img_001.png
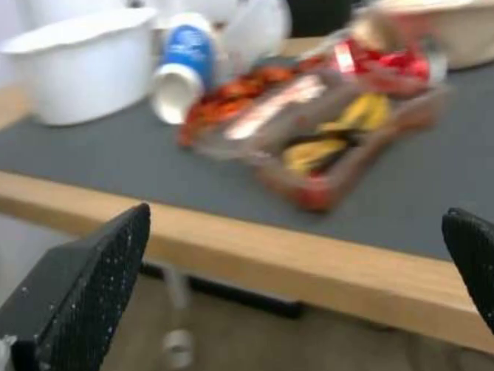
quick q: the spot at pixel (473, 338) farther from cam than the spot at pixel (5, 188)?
no
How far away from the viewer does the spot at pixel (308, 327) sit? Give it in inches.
45.9 in
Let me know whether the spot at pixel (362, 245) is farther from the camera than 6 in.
yes
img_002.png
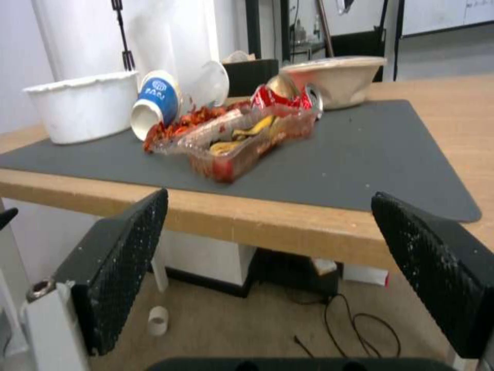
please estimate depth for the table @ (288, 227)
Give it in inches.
7.9 in
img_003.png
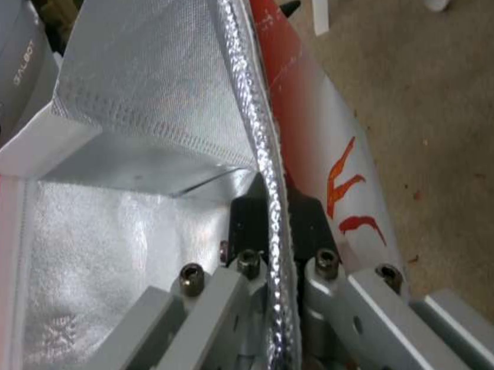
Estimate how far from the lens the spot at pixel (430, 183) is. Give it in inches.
28.0 in
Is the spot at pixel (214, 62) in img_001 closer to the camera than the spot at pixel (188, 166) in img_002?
no
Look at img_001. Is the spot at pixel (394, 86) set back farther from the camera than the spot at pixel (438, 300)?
yes
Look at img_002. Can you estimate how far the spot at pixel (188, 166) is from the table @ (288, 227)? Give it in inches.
7.1 in
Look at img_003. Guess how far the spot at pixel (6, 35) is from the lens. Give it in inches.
10.7 in
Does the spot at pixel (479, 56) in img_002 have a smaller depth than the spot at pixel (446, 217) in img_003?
no
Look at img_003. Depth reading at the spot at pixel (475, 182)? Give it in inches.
26.7 in
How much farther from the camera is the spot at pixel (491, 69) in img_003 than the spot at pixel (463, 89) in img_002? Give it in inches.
10.4 in
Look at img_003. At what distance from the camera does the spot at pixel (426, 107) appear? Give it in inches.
31.6 in
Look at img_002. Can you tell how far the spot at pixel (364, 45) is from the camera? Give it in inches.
94.2 in
